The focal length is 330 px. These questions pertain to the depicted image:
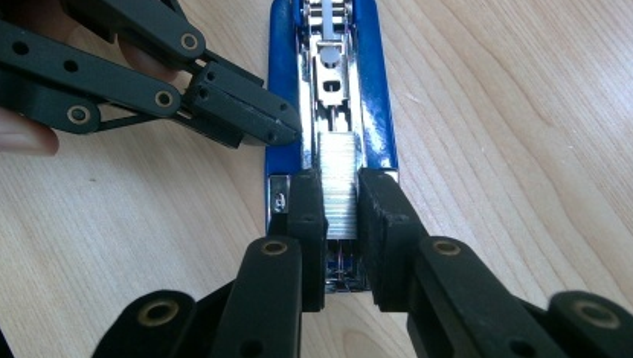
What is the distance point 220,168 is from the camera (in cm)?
15.0

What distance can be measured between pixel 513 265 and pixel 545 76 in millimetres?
90

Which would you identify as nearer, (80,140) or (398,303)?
(398,303)

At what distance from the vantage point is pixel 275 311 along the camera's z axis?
0.05 meters

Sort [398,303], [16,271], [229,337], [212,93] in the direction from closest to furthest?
[229,337]
[398,303]
[212,93]
[16,271]

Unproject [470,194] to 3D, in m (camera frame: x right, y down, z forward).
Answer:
(0.069, 0.007, 0.150)

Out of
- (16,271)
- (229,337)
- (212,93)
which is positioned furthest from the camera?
(16,271)

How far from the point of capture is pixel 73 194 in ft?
0.49

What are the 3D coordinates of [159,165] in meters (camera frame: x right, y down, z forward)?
(-0.072, -0.006, 0.150)

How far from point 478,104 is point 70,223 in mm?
193

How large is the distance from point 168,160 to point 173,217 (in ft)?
0.09

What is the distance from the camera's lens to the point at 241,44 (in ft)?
0.52

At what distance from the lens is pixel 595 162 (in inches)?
5.98

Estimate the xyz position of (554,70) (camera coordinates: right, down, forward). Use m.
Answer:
(0.113, -0.051, 0.157)

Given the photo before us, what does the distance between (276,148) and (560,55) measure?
14.2 centimetres

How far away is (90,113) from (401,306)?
0.306 ft

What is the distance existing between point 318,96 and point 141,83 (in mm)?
56

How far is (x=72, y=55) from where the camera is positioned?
8.4 centimetres

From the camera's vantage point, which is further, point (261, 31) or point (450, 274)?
point (261, 31)

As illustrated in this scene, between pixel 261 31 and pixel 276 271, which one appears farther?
pixel 261 31

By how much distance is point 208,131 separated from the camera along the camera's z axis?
11.1 centimetres

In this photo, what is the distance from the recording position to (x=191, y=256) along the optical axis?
14.5cm

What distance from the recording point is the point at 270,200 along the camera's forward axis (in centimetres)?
13.0
